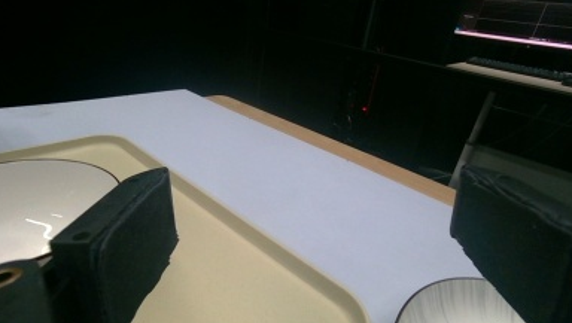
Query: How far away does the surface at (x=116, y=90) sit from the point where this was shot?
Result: 1.06 m.
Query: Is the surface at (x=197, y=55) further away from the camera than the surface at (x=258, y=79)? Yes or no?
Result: No.
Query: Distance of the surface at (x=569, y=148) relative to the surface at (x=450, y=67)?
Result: 0.79 m.
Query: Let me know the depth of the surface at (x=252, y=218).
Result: 0.32 m.
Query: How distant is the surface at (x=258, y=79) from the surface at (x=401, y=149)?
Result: 0.88 m.
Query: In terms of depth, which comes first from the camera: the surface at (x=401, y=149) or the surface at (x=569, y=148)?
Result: The surface at (x=569, y=148).
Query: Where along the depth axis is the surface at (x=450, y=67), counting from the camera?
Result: 1.05 m.
